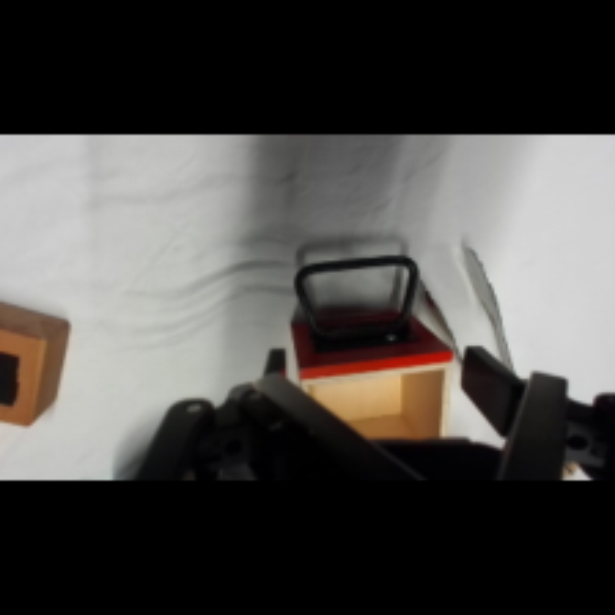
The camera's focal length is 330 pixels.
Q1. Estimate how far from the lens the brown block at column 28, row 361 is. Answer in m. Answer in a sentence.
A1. The distance from the camera to the brown block at column 28, row 361 is 0.266 metres.

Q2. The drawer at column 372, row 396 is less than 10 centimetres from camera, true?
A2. no

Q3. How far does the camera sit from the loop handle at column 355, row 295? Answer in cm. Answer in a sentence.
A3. Seen from the camera, the loop handle at column 355, row 295 lies at a depth of 32.2 centimetres.

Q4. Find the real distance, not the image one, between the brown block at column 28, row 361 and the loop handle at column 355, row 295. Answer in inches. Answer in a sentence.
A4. The distance separating the brown block at column 28, row 361 and the loop handle at column 355, row 295 is roughly 11.1 inches.

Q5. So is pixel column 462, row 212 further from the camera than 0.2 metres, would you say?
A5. yes

